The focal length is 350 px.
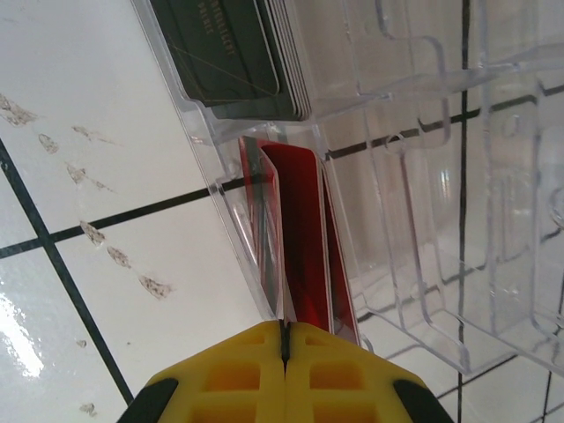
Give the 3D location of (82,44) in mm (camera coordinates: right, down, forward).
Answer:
(-66, -56, 115)

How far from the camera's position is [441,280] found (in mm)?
213

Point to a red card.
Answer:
[304,229]

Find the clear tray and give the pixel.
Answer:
(423, 176)

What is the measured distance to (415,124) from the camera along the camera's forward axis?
0.171 meters

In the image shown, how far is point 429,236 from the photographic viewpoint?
0.198 metres

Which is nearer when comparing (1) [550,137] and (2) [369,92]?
(2) [369,92]

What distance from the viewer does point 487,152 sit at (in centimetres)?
19.3

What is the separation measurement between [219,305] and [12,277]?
8.3cm

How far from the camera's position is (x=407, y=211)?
18.7 centimetres

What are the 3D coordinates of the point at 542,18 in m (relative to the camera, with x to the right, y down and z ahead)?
(0.134, -0.100, 0.177)

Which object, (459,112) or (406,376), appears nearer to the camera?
(406,376)

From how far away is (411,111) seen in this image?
0.551 feet

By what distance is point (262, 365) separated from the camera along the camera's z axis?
0.224ft

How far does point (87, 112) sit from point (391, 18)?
0.423ft

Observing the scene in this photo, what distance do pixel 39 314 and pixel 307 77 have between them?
0.476 ft

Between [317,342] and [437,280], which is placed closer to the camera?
[317,342]

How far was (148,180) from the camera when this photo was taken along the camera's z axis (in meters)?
0.136

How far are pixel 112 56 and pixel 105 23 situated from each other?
1.0cm
